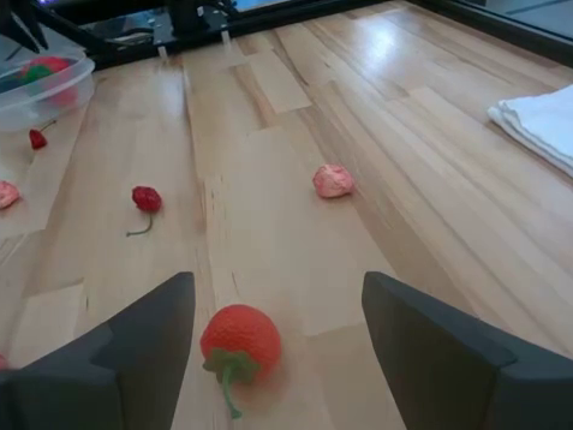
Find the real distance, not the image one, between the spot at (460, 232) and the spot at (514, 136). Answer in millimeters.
124
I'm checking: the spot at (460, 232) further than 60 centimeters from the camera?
No.
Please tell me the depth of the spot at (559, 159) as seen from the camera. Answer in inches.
11.8
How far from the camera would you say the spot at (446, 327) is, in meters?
0.075
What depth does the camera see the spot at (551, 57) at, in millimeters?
436
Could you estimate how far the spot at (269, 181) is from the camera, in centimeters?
32.9
